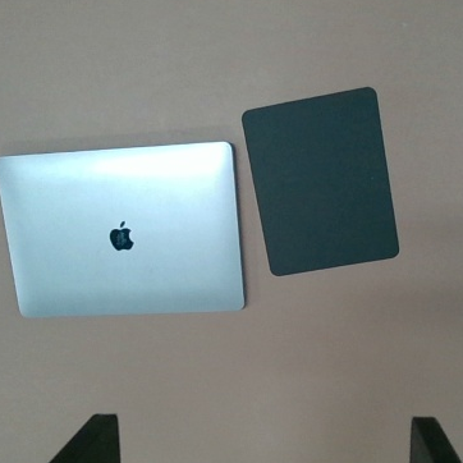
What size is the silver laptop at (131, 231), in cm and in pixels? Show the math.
Real size ≈ 30.4 cm
Endpoints: (7, 240), (237, 225)
Size in pixels = √((237 - 7)² + (240 - 225)²) = 230 px
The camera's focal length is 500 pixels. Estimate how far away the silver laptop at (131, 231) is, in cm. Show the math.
Depth = focal length × real size / size in pixels = 500 × 30.4 / 230 = 66.1 cm
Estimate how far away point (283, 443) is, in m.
0.68
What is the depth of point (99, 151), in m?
0.61
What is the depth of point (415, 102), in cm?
58.5
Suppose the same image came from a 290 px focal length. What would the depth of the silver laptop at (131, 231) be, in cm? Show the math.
Depth = focal length × real size / size in pixels = 290 × 30.4 / 230 = 38.3 cm
